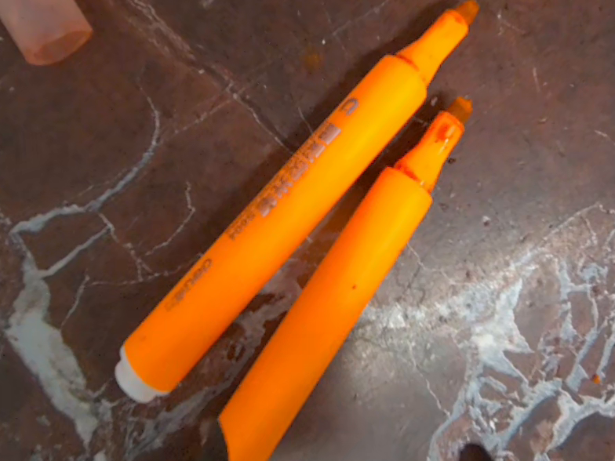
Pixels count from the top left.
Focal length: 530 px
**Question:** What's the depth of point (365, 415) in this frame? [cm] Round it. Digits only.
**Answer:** 15

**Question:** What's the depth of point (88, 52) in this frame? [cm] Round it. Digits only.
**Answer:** 13

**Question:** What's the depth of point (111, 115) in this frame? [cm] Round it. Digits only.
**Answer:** 13

